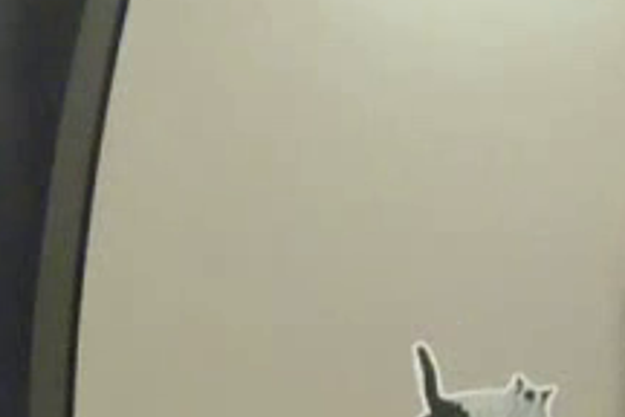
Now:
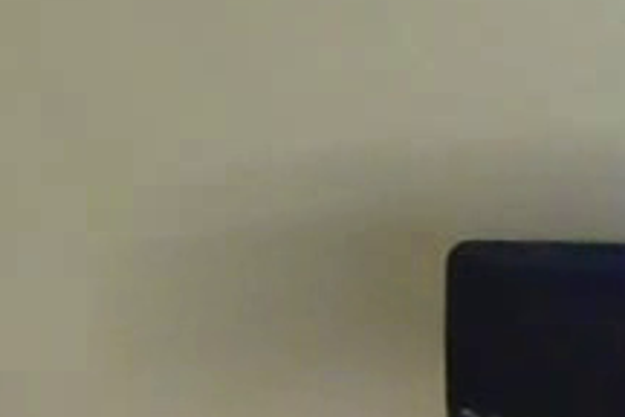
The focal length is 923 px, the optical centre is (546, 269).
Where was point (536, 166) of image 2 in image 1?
out of view
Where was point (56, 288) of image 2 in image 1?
[436, 251]
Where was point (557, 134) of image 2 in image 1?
out of view
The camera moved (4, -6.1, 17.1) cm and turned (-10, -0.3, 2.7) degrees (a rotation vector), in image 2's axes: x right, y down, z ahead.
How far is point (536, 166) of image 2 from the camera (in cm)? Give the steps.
Match in image 1: out of view, so can't triangulate
Depth by eye ~ 13.4 cm
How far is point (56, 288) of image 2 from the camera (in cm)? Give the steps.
Match in image 1: (436, 251)
Lens distortion: too large to triangulate
Depth by eye ~ 13.0 cm
